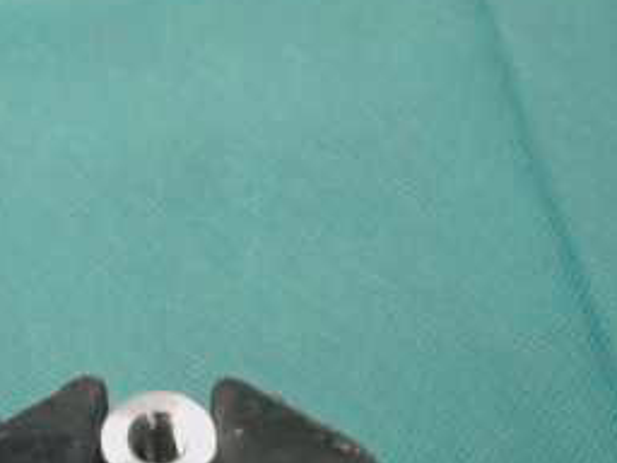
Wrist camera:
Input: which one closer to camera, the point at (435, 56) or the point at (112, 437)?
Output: point at (112, 437)
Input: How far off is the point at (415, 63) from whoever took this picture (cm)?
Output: 30.3
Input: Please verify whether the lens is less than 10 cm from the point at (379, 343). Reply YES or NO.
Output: NO
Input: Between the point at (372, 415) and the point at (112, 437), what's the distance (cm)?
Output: 12.5
